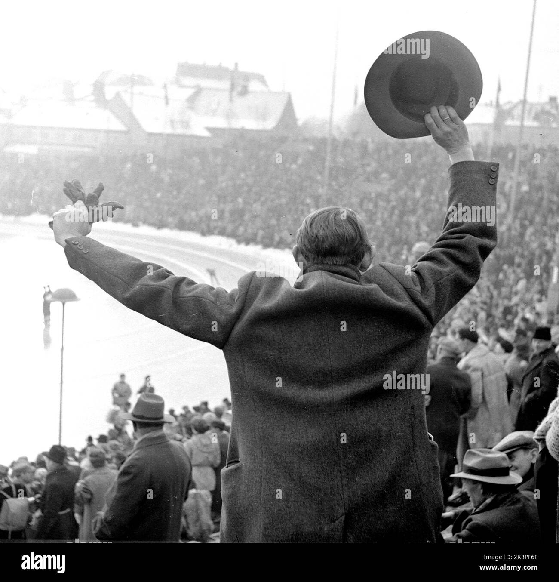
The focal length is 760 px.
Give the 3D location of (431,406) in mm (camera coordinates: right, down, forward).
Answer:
(778, 590, 3896)

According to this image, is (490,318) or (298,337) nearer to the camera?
(298,337)

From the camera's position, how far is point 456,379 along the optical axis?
4016 millimetres

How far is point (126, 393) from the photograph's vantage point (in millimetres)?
4340

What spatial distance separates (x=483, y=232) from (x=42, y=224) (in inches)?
96.2

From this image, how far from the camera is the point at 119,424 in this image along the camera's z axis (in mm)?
4273

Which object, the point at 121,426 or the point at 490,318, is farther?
the point at 490,318

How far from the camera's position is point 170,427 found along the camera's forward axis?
14.5 feet

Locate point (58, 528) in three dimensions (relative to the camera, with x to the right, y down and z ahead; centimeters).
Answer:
(-93, 100, 319)

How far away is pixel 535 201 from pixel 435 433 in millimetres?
6757

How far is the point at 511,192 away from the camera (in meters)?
10.0

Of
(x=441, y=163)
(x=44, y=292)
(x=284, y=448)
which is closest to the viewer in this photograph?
(x=284, y=448)

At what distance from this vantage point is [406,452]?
123 centimetres

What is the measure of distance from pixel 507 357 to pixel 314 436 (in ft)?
14.8

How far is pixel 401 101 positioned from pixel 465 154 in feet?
0.57

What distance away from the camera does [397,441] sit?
1222 mm

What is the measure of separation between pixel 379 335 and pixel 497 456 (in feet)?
3.72

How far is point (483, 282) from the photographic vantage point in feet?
31.0

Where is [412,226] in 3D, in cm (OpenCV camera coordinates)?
(133, -64, 762)

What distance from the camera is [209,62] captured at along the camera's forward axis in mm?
4320

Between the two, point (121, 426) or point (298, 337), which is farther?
point (121, 426)

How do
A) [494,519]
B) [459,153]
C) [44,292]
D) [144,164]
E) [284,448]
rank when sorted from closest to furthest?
1. [284,448]
2. [459,153]
3. [494,519]
4. [44,292]
5. [144,164]

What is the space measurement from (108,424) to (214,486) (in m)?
0.92
